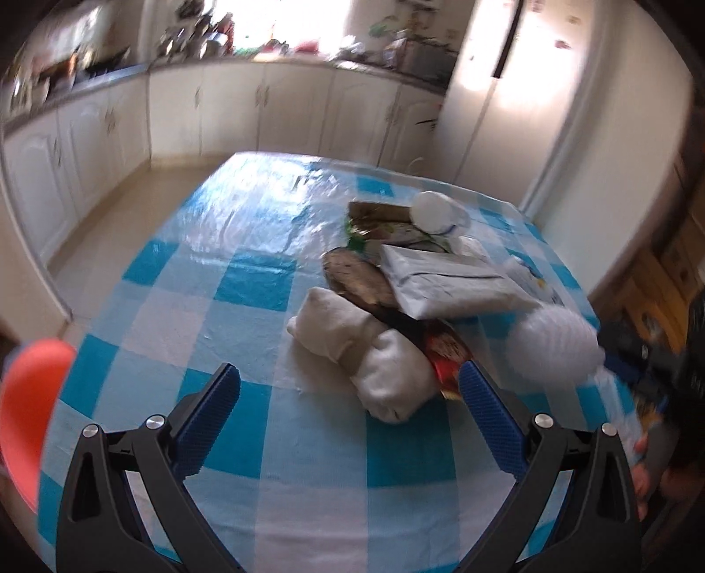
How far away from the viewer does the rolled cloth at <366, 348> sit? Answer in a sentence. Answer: In this image, the depth of the rolled cloth at <366, 348> is roughly 0.151 meters.
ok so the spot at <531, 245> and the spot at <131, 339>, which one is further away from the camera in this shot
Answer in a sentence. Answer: Of the two, the spot at <531, 245> and the spot at <131, 339>, the farther is the spot at <531, 245>.
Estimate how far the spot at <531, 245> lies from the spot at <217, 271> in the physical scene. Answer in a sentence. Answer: Between the spot at <217, 271> and the spot at <531, 245>, the distance is 0.459 meters.
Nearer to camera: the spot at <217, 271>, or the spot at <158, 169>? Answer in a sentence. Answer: Out of the spot at <217, 271> and the spot at <158, 169>, closest to the camera is the spot at <217, 271>.
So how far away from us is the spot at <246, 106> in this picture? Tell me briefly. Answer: The spot at <246, 106> is at a depth of 1.300 meters.
